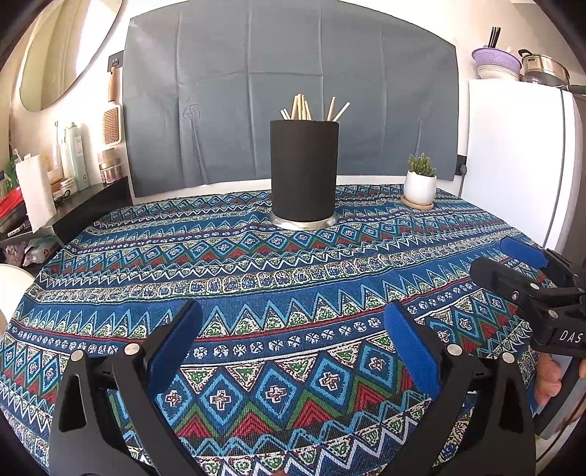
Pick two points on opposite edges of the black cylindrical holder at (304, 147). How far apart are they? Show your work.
Physical size ≈ 10.0 cm
Edges: (271, 175), (336, 175)
Apparent size = 336 − 271 = 65 px
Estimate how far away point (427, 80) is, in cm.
54.7
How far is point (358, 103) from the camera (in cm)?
56.6
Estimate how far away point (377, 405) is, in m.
0.109
